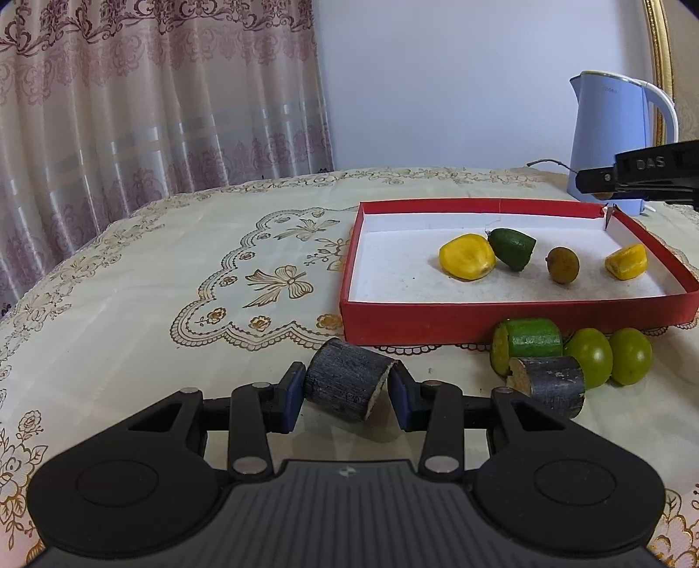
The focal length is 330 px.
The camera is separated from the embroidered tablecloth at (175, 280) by 0.312 m.
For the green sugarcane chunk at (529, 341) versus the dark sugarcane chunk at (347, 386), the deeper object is the green sugarcane chunk.
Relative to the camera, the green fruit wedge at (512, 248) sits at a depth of 0.242 m.
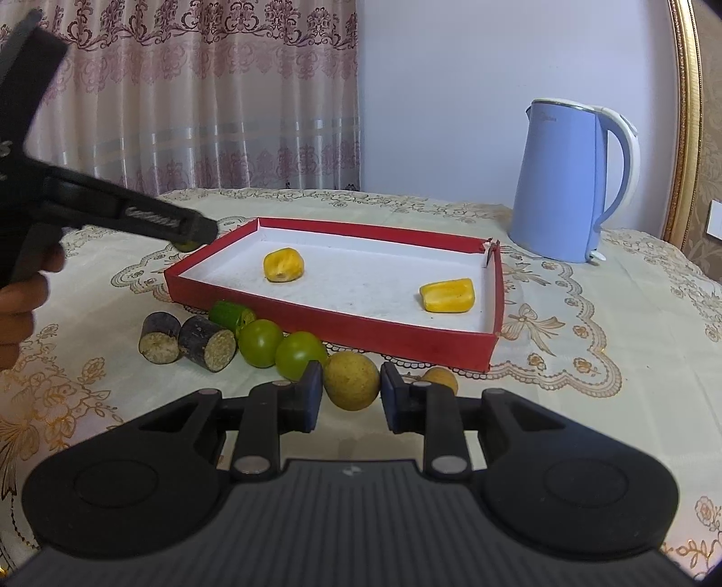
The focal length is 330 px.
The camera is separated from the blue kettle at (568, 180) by 0.378 m.
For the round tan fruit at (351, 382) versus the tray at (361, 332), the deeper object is the tray.
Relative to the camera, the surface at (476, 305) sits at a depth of 0.311 m.
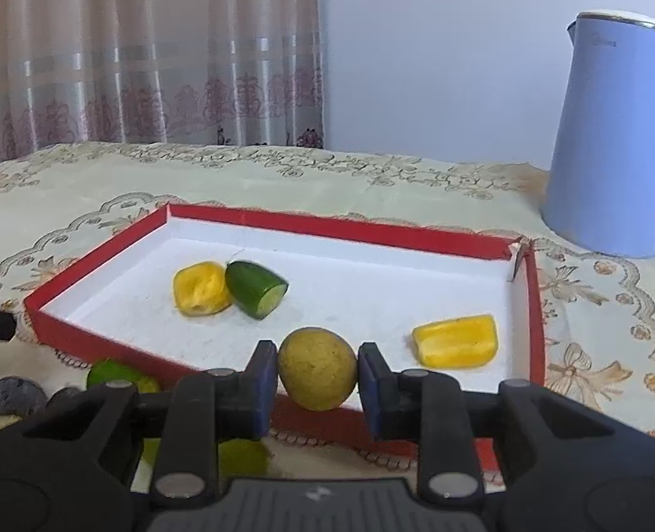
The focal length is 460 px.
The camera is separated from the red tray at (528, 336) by 0.260 m.
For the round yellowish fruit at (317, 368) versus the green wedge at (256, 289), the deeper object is the green wedge.
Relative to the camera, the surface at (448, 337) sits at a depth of 0.263 m.
